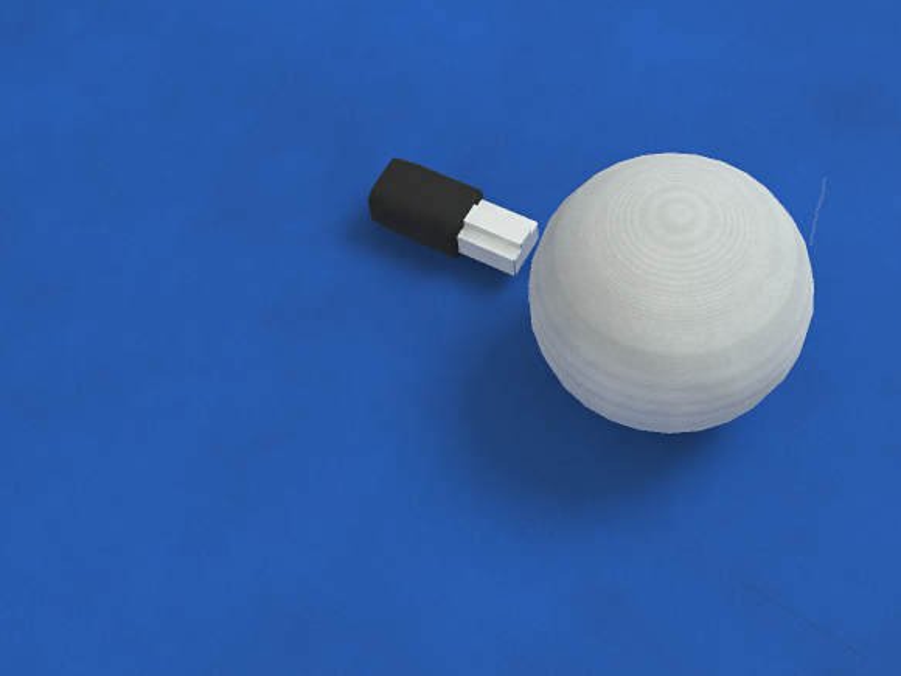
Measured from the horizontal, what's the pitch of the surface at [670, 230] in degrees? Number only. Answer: 9
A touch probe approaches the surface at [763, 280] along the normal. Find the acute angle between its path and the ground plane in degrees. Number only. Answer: 51
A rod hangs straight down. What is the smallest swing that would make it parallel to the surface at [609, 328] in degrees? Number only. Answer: 40
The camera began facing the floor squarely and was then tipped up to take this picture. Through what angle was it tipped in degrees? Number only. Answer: 30
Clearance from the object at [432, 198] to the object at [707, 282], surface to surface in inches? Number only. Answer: 0.5
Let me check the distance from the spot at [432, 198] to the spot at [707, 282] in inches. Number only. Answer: 3.3
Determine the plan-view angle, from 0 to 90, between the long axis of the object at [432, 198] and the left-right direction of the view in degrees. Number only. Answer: 29
